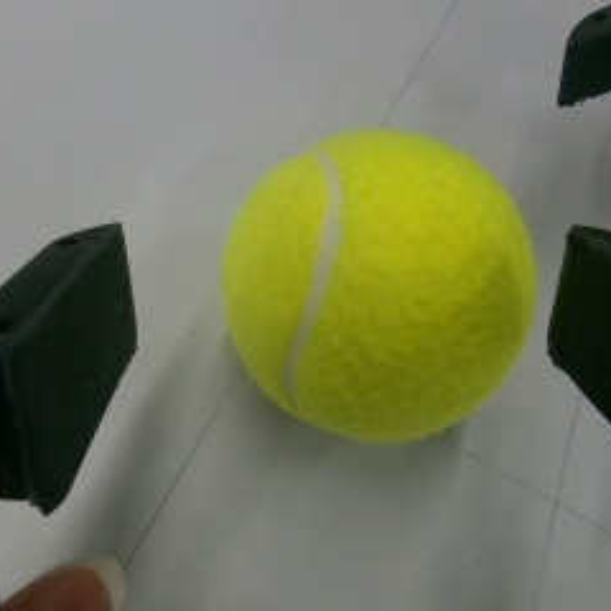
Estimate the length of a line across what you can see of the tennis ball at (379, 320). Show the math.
Physical span ≈ 6.0 cm
Endpoints: (379, 131), (379, 439)
Span in the image = 439 − 131 = 308 px
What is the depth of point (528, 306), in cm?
9.9
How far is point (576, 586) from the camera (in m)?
0.143
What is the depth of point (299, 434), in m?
0.140
